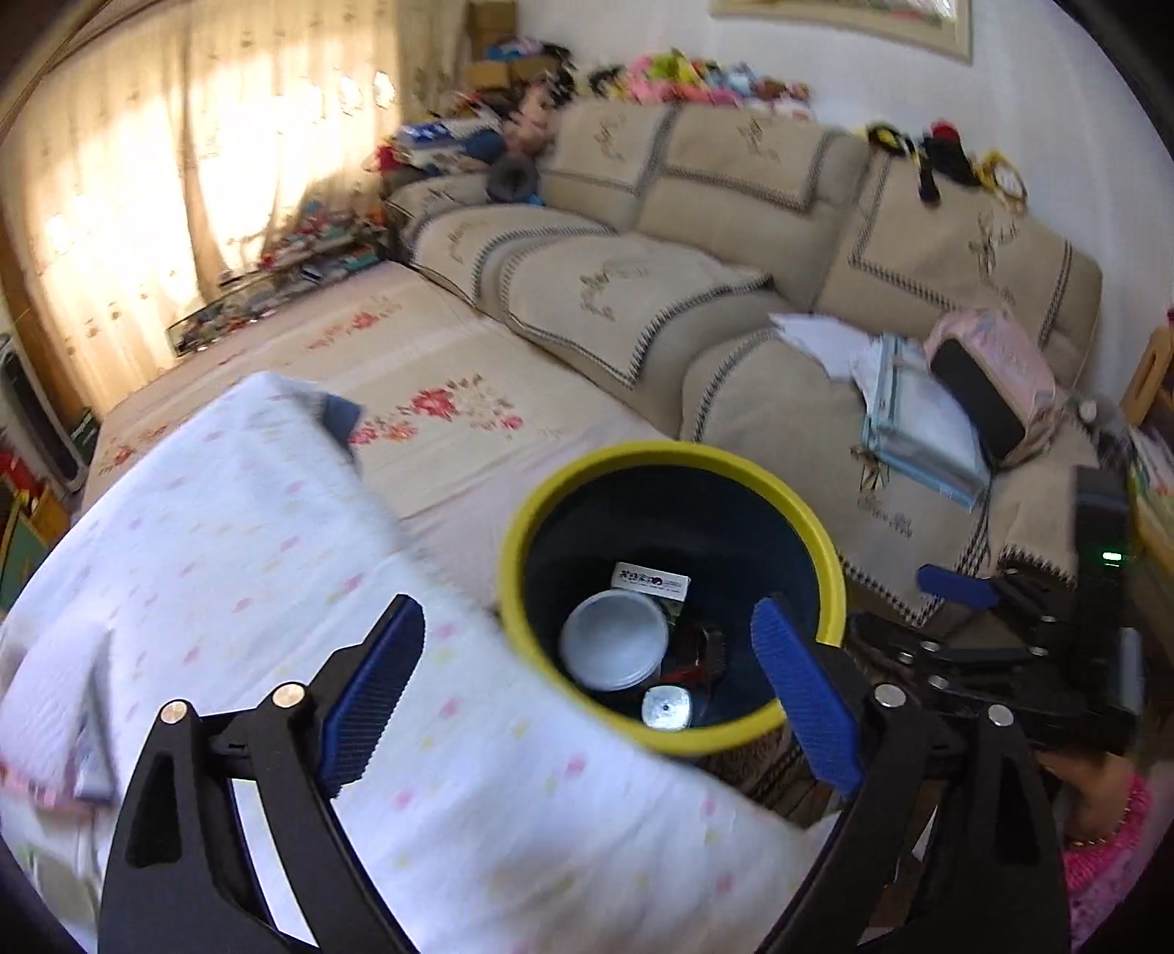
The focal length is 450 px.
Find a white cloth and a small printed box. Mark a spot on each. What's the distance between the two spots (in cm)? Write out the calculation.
White cloth: pixel (221, 588), depth ~ 20.5 cm
Small printed box: pixel (650, 584), depth ~ 41.6 cm
Offset in the image plane ~ 28.7 cm
Depth offset = 41.6 - 20.5 = 21.1 cm
Straight-line distance = sqrt(offset in the image plane**2 + depth offset**2) = sqrt(28.7**2 + 21.1**2) = 35.6 cm
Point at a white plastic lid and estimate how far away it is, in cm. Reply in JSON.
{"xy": [613, 646], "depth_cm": 37.7}
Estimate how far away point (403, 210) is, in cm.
168.1
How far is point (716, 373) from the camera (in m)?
0.858
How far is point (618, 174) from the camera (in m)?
1.453
